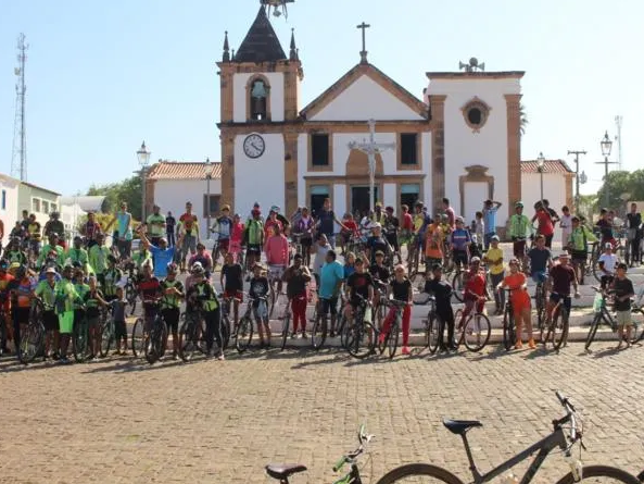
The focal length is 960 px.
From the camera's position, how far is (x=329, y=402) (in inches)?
439

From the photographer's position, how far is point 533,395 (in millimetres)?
11331

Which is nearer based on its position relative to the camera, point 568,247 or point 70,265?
point 70,265

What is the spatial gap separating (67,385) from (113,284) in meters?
4.45

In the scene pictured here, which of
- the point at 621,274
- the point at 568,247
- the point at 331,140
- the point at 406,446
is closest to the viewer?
the point at 406,446

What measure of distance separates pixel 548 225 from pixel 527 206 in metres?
27.6

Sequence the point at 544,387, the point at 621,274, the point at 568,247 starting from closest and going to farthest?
the point at 544,387 < the point at 621,274 < the point at 568,247

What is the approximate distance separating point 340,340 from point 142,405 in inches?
218

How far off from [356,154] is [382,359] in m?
30.7

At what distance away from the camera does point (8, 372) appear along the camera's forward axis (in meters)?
14.2

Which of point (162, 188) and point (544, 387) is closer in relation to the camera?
point (544, 387)

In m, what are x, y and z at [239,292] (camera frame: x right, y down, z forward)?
(-1.42, 0.86, 16.60)

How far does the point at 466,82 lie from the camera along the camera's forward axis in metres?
44.7

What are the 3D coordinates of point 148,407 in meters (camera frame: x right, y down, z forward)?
(-1.99, 1.89, 11.07)

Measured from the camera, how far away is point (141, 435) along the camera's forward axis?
9.51 metres

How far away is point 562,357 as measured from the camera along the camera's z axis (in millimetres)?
14561

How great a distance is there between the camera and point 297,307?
16.6m

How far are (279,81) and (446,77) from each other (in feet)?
26.0

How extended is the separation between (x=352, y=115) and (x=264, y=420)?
1426 inches

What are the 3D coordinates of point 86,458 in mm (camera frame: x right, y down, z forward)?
(-2082, 1909, 8569)

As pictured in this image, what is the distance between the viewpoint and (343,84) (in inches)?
1791

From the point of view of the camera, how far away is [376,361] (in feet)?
48.1

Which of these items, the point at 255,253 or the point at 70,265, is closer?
the point at 70,265
